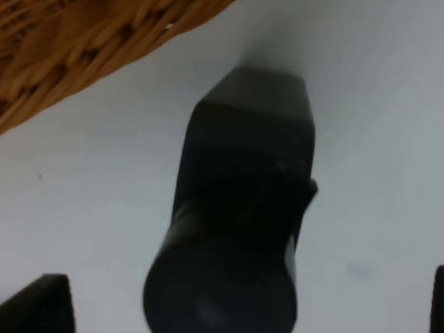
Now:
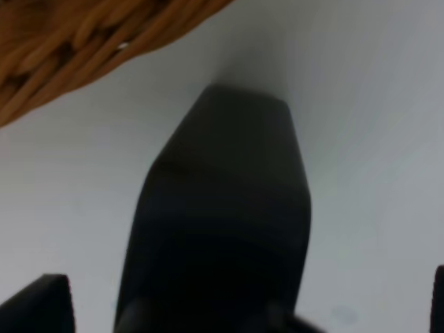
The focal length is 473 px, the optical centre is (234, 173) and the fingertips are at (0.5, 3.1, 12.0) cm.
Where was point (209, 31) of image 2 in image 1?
[235, 20]
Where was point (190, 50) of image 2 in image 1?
[219, 37]
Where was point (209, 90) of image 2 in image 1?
[237, 68]
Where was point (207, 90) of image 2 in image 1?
[234, 70]
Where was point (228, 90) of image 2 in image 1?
[254, 70]
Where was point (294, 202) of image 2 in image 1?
[302, 130]
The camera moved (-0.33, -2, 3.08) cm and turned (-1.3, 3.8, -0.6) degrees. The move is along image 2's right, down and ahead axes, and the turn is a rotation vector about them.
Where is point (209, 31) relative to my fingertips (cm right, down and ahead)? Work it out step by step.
Match in image 1: (235, 20)
Lens distortion: small
Corrected for the turn = (235, 20) rotated by (1.3, -3.8, 0.6) degrees = (205, 8)
Parallax in y = 8 − 31 = -23 px
Pixels from centre = 8 − 173 = -165 px
Depth = (focal length × move down − pixels from centre × move ahead) / parallax = (473 × (-2) − (-165) × 3.08) / (-23) = (-946 − (-508.2)) / (-23) = -437.8 / (-23) = 19.0 cm
Right of the camera = (x − centre x) × depth / focal length = (209 − 234) × 19.0 / 473 = -1.0 cm
Down from the camera = (y − centre y) × depth / focal length = (31 − 173) × 19.0 / 473 = -5.7 cm
From the fingertips = (right, down, depth) − fingertips = (-1.0, -5.7, 19.0) − (0.5, 3.1, 12.0) = (-1.5, -8.8, 7.0) cm
Is that point where the fingertips would close? no
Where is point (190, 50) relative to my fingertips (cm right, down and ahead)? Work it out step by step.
Match in image 1: (219, 37)
Lens distortion: small
Corrected for the turn = (219, 37) rotated by (1.3, -3.8, 0.6) degrees = (189, 24)
Parallax in y = 24 − 50 = -26 px
Pixels from centre = 24 − 173 = -149 px
Depth = (focal length × move down − pixels from centre × move ahead) / parallax = (473 × (-2) − (-149) × 3.08) / (-26) = (-946 − (-458.92)) / (-26) = -487.08 / (-26) = 18.7 cm
Right of the camera = (x − centre x) × depth / focal length = (190 − 234) × 18.7 / 473 = -1.7 cm
Down from the camera = (y − centre y) × depth / focal length = (50 − 173) × 18.7 / 473 = -4.9 cm
From the fingertips = (right, down, depth) − fingertips = (-1.7, -4.9, 18.7) − (0.5, 3.1, 12.0) = (-2.2, -8.0, 6.7) cm
Is that point where the fingertips would close? no
